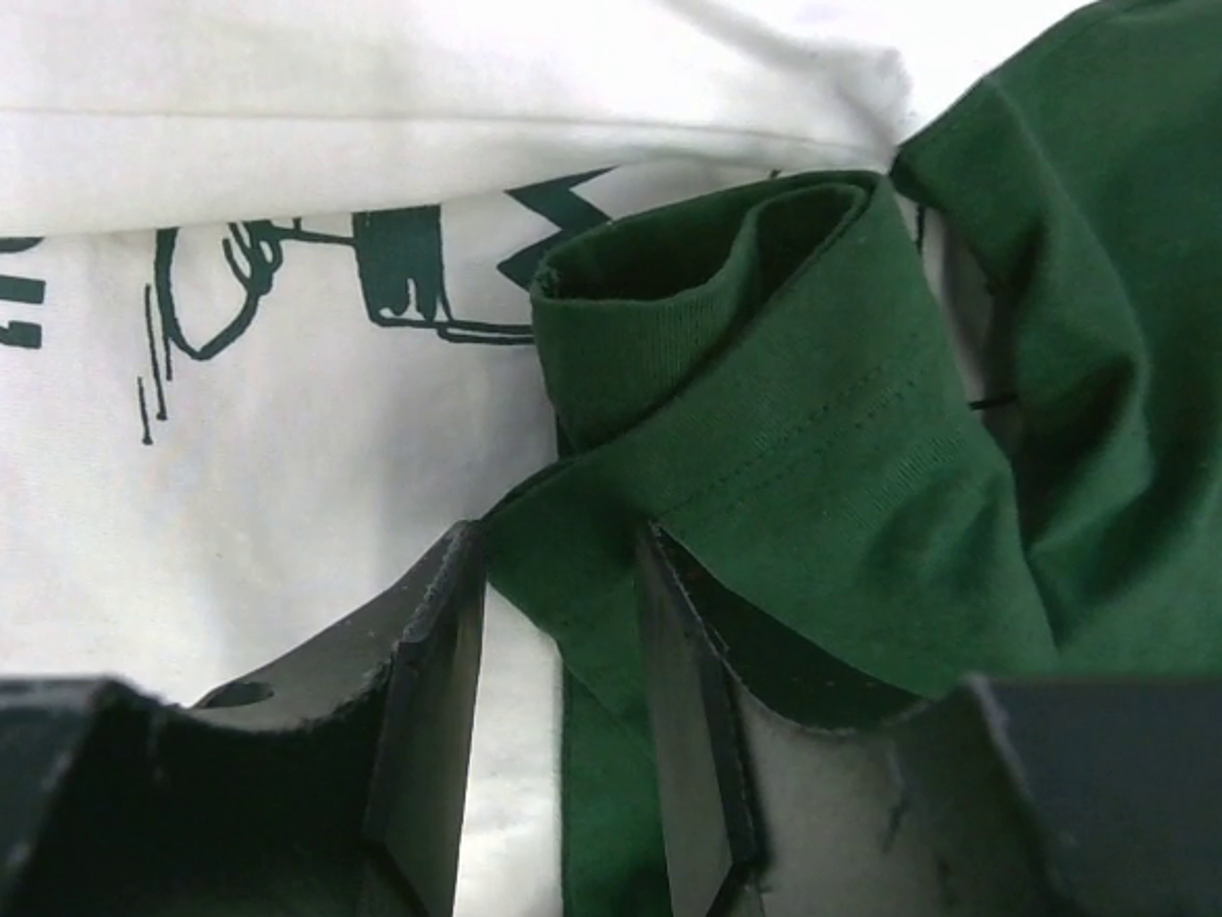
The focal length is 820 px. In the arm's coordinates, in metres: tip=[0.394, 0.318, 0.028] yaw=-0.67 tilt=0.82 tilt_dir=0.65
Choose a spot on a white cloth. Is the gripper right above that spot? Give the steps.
White cloth: at (115, 80)
Going straight down, the gripper lands at: (555, 543)
Gap right in the picture ~ -0.071 m
Gap up in the picture ~ 0.079 m
Picture right, in the arm's axes = (cos(yaw), sin(yaw)) = (cos(-0.67), sin(-0.67)) = (0.784, -0.621)
Picture up, in the arm's axes = (-sin(yaw), cos(yaw)) = (0.621, 0.784)
Move = gap right * picture right + gap up * picture up = -0.071 * (0.784, -0.621) + 0.079 * (0.621, 0.784) = (-0.007, 0.106) m
Goal = tip + move = (0.394, 0.318) + (-0.007, 0.106) = (0.387, 0.424) m
Distance to move = sqrt((-0.007)**2 + 0.106**2) = 0.106 m
Lined up (within 0.02 m)? 0.106 >= 0.02, so no
